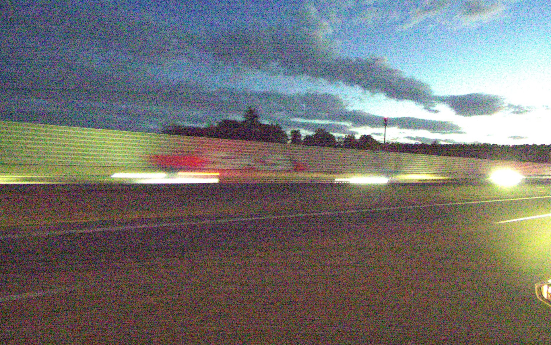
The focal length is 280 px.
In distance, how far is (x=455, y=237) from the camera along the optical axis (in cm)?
667

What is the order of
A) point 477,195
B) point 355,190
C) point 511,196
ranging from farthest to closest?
point 511,196
point 477,195
point 355,190

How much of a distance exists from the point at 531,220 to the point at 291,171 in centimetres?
2552

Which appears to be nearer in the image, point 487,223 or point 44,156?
point 487,223

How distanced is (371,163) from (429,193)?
26.2 metres

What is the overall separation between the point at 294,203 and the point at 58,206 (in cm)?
728

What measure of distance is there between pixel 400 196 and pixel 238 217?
9272mm

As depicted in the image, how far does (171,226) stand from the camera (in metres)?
7.18

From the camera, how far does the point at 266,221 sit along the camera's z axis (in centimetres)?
821

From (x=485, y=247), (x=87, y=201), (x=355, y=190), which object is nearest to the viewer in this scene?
(x=485, y=247)

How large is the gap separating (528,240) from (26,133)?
2952 centimetres

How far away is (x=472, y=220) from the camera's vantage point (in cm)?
904

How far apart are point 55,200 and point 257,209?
18.8 ft

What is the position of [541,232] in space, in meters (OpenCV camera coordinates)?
(7.02, 1.47, 7.51)

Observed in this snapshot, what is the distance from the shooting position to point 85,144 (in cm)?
2353

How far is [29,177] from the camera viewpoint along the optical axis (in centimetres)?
2075

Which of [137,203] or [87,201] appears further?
[137,203]

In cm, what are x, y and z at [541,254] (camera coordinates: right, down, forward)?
(508, 148, 544)

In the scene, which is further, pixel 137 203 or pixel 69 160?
pixel 69 160

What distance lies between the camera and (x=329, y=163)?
122ft

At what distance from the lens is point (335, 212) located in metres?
10.3

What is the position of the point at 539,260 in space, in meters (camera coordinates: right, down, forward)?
(4.69, 1.47, 5.06)

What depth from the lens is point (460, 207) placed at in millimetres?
12510
